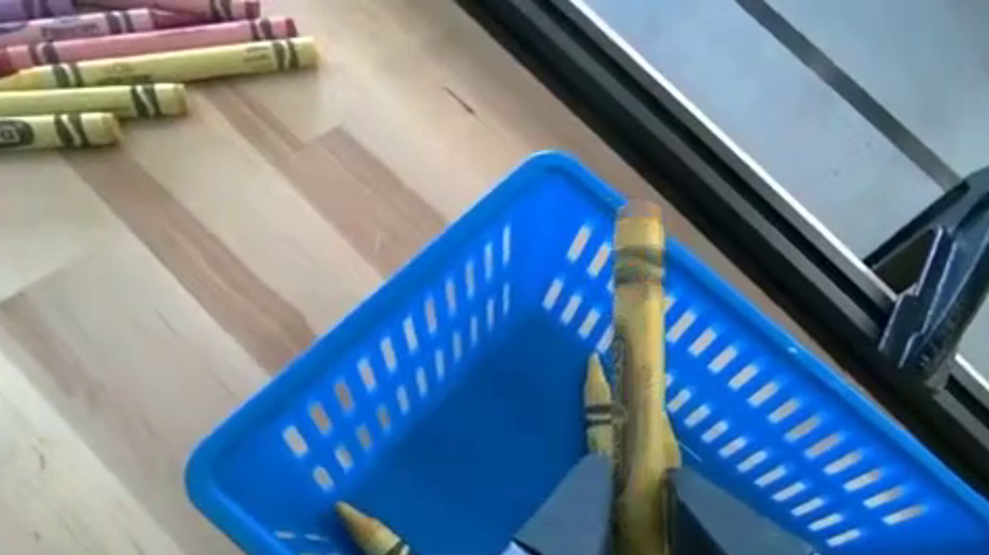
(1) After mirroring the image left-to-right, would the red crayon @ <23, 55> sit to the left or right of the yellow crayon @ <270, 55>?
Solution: right
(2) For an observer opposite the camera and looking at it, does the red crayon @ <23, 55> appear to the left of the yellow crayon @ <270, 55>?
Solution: no
